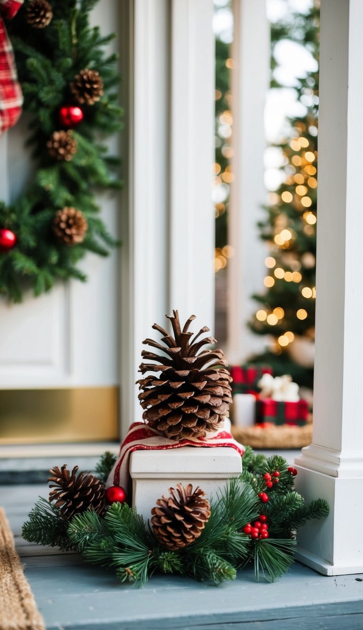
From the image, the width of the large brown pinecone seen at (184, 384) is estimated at 0.5ft.
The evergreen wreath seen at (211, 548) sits 5.0ft from the camera.
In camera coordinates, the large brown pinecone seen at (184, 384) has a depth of 5.2ft.
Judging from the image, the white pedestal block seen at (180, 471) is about 0.7ft long.
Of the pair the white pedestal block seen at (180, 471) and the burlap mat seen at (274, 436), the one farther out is the burlap mat.
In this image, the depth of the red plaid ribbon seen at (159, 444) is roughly 5.3ft.
